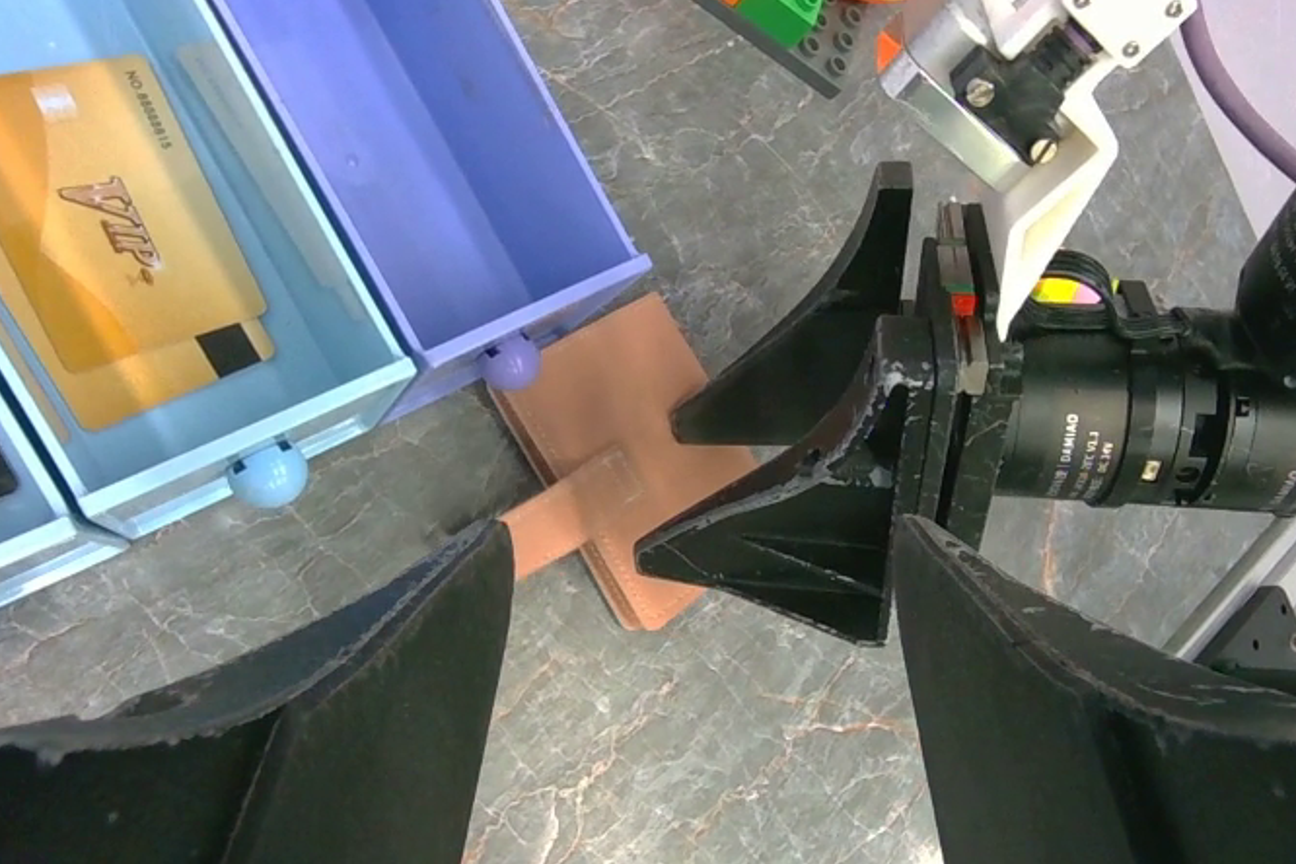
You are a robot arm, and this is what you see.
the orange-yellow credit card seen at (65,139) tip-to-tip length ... 0.084 metres
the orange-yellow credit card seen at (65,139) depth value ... 0.236 metres
